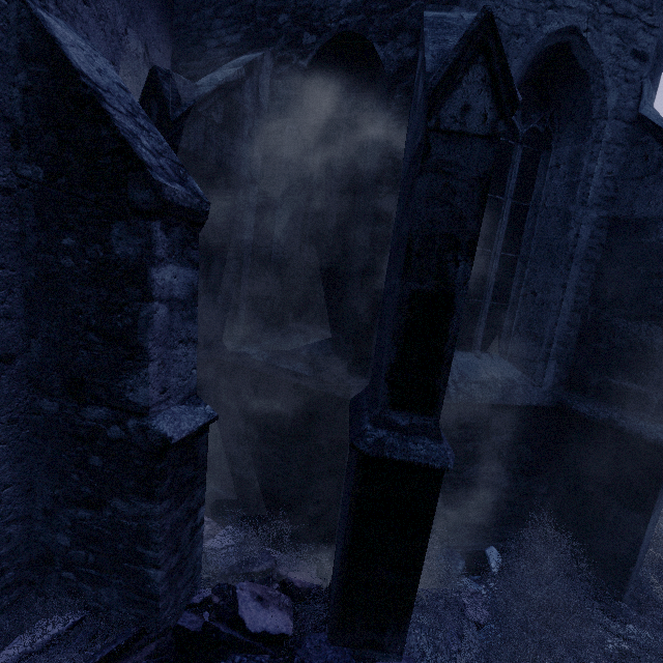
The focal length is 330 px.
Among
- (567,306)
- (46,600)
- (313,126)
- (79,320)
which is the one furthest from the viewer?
(313,126)

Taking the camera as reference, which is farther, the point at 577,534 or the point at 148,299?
the point at 577,534

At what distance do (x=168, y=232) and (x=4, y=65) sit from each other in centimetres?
146

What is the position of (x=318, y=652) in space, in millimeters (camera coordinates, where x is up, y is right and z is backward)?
(-2694, -109, -2785)

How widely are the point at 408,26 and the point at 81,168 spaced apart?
141 inches

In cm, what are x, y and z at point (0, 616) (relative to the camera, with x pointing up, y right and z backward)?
(-248, -287, -288)

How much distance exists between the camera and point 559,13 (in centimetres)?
342

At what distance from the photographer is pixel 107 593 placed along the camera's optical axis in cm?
289

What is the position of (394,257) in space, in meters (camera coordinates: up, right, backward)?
(0.67, 0.57, -3.00)

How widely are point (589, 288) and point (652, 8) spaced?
9.96 feet

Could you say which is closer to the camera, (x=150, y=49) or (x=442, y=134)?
(x=442, y=134)

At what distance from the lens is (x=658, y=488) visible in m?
3.58

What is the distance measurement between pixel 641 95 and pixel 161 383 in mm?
5907

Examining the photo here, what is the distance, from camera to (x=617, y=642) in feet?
11.5

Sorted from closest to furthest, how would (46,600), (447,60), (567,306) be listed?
(447,60), (46,600), (567,306)

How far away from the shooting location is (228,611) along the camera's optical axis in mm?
2846

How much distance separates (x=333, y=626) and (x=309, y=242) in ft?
13.7

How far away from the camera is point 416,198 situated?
2365 mm

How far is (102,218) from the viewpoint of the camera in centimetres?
237

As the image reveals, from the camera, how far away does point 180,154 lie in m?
3.53

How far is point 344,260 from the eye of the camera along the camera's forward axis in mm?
4410

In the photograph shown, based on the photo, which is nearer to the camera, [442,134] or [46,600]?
[442,134]

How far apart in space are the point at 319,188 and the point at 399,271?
2.49 m
